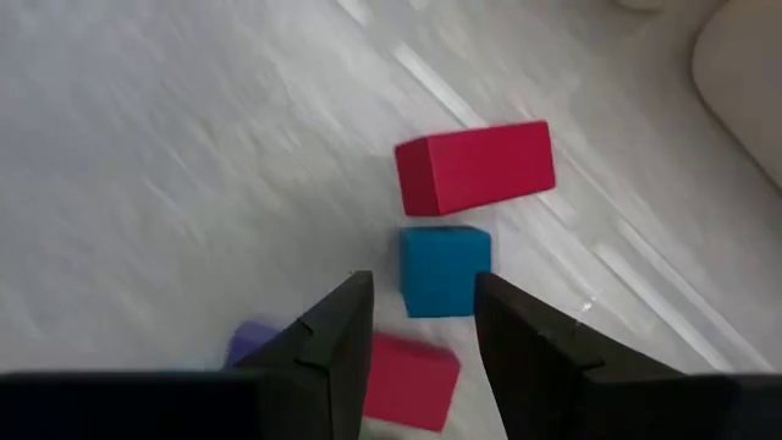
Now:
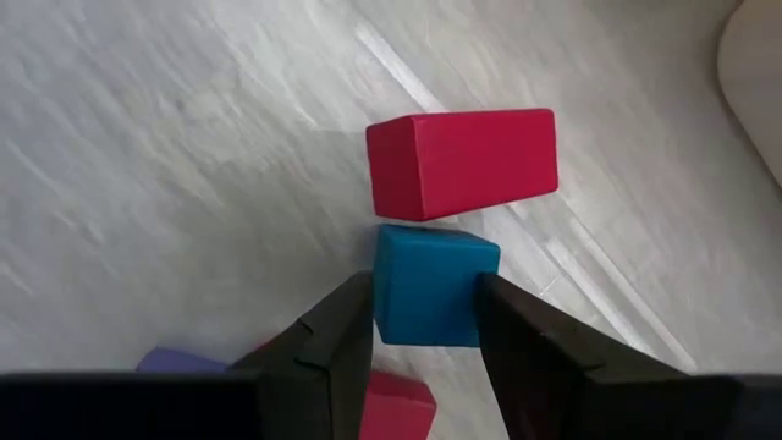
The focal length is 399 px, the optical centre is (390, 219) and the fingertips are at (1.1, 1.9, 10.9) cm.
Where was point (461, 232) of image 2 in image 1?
[467, 228]
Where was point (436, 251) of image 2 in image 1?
[446, 244]
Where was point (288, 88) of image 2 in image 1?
[331, 119]
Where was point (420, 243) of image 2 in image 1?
[433, 240]
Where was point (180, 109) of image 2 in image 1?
[252, 138]
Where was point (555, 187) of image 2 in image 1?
[553, 185]
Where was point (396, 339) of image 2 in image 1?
[420, 314]
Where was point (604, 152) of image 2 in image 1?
[600, 151]
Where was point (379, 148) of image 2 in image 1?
[404, 163]
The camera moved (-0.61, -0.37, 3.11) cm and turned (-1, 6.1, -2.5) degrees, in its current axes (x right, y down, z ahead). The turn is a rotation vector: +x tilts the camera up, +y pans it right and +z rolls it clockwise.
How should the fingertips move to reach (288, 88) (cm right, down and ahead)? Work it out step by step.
In image 1: (331, 119)
Lens distortion: small
With the camera's turn undone = (331, 119) rotated by (1, -6.1, 2.5) degrees = (291, 106)
Parallax in y = 106 - 88 = 18 px
Pixels from centre = 106 - 219 = -113 px
Depth = (focal length × move down - pixels from centre × move ahead) / parallax = (399 × (-0.37) - (-113) × 3.11) / 18 = (-147.63 - (-351.43)) / 18 = 203.8 / 18 = 11.3 cm
Right of the camera = (x - centre x) × depth / focal length = (288 - 390) × 11.3 / 399 = -2.9 cm
Down from the camera = (y - centre y) × depth / focal length = (88 - 219) × 11.3 / 399 = -3.7 cm
From the fingertips = (right, down, depth) - fingertips = (-2.9, -3.7, 11.3) - (1.1, 1.9, 10.9) = (-4.0, -5.6, 0.4) cm
Between the fingers? no
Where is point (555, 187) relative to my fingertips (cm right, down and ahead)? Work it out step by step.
In image 1: (553, 185)
Lens distortion: small
With the camera's turn undone = (553, 185) rotated by (1, -6.1, 2.5) degrees = (507, 185)
Parallax in x = 507 - 555 = -48 px
Pixels from centre = 507 - 390 = 117 px
Depth = (focal length × move right - pixels from centre × move ahead) / parallax = (399 × (-0.61) - 117 × 3.11) / (-48) = (-243.39 - 363.87) / (-48) = -607.26 / (-48) = 12.7 cm
Right of the camera = (x - centre x) × depth / focal length = (555 - 390) × 12.7 / 399 = 5.3 cm
Down from the camera = (y - centre y) × depth / focal length = (187 - 219) × 12.7 / 399 = -1.0 cm
From the fingertips = (right, down, depth) - fingertips = (5.3, -1.0, 12.7) - (1.1, 1.9, 10.9) = (4.2, -2.9, 1.8) cm
Between the fingers? no
